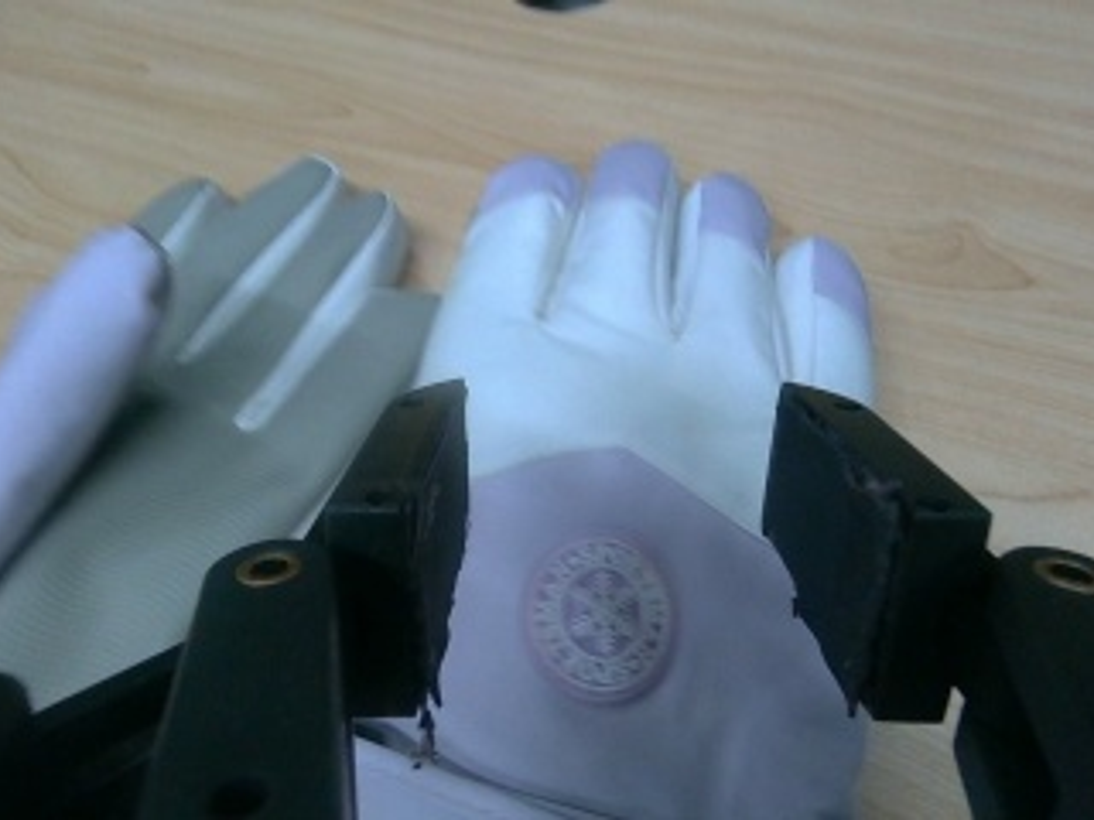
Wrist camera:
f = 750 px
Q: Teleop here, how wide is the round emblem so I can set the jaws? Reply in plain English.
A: 2.7 cm or so.
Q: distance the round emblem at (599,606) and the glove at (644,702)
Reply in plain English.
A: Close to 1.8 cm.
